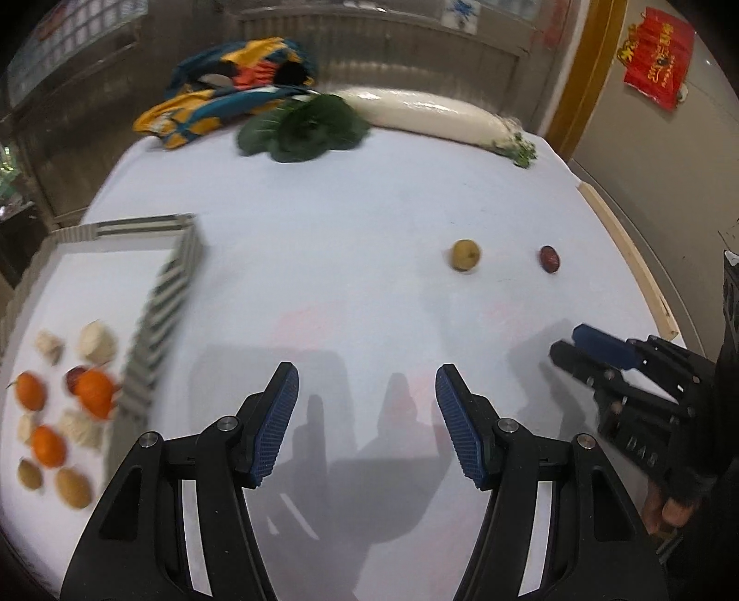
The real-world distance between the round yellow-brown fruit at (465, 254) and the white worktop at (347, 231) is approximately 9.8 cm.
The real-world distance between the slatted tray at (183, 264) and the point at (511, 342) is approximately 24.1 cm.
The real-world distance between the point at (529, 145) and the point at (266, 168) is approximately 40.1 cm.
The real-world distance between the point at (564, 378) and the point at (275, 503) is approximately 21.2 cm.
